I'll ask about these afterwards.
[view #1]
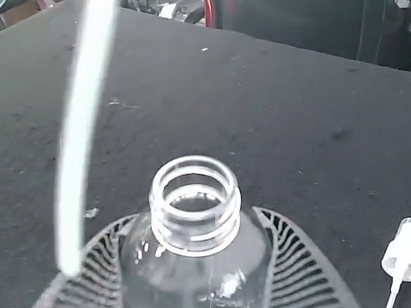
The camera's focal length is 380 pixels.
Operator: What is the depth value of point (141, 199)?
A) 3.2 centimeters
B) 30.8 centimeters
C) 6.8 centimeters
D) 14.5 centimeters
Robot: B
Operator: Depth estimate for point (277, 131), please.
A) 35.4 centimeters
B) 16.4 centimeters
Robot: A
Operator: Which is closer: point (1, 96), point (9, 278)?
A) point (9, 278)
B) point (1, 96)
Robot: A
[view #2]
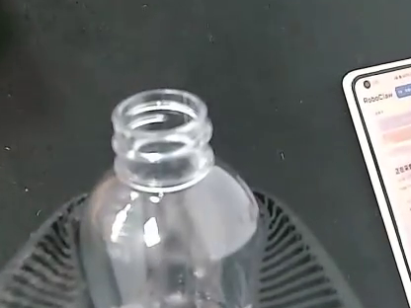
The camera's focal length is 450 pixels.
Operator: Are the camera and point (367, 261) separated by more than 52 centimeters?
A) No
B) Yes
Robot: A
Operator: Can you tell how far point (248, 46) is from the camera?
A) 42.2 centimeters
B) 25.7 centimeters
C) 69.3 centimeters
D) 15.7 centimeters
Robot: B
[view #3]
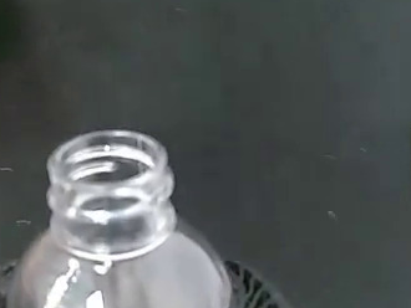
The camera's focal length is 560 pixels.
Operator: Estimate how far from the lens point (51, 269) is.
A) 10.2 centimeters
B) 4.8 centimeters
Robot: A
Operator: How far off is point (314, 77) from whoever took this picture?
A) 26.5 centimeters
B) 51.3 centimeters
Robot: A
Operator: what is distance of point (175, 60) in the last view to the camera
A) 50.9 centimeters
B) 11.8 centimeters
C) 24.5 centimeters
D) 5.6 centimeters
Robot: C
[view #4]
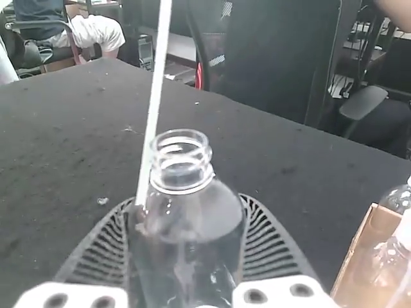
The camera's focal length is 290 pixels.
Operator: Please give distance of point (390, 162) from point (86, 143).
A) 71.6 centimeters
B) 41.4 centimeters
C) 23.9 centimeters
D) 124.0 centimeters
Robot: B
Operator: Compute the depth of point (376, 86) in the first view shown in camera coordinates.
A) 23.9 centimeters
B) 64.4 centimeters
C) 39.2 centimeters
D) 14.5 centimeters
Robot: C
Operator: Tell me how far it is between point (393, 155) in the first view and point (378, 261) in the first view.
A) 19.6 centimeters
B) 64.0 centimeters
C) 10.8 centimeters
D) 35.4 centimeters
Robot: C
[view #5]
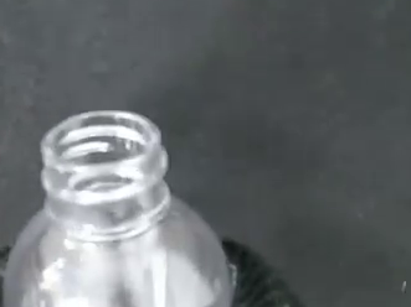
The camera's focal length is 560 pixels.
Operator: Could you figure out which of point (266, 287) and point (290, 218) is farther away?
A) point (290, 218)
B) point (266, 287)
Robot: A
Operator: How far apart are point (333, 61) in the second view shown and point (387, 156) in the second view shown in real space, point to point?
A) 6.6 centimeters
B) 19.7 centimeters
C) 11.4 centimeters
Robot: A
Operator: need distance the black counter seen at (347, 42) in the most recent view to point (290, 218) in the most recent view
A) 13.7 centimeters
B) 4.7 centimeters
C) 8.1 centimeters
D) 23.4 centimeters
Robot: B
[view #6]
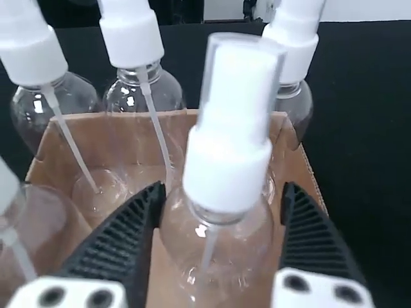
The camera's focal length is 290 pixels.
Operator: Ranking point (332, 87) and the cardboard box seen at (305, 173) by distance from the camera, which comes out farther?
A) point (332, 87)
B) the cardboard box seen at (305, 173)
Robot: A
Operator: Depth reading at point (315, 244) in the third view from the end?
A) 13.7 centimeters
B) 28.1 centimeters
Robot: B
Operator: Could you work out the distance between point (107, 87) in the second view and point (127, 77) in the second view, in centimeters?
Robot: 1.2 centimeters
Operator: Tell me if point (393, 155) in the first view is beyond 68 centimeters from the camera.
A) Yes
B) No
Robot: B
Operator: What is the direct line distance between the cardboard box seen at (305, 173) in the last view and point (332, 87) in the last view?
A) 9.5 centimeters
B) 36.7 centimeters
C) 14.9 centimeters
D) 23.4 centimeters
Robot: C
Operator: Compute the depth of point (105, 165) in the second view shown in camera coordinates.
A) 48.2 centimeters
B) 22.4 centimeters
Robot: B
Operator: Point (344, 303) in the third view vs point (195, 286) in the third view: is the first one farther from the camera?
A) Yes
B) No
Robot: A
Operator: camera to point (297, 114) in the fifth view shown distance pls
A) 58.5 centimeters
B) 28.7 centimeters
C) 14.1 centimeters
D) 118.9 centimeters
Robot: C
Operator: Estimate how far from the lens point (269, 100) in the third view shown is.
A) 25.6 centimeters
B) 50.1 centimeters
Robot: A
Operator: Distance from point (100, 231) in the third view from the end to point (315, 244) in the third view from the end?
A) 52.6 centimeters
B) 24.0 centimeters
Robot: B
